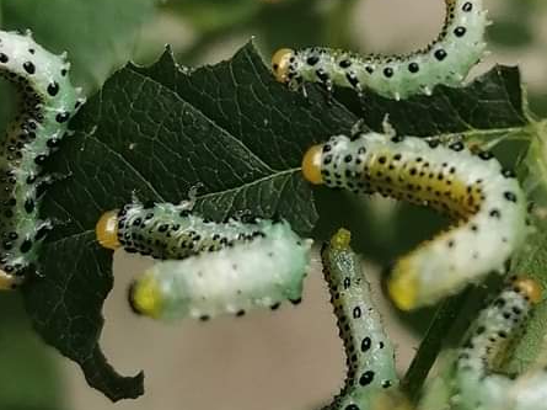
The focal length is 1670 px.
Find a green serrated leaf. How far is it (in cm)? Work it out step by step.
Location: (213, 165)
Edges: (26, 294), (516, 69)
Size in the image = √((516 − 26)² + (294 − 69)²) = 539 px
True size ≈ 3.3 cm
Distance from the camera = focal length × true size / size in the image = 1670 × 3.3 / 539 = 10.2 cm
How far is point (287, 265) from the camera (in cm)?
9.8
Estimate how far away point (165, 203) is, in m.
0.100
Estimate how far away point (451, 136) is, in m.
0.098
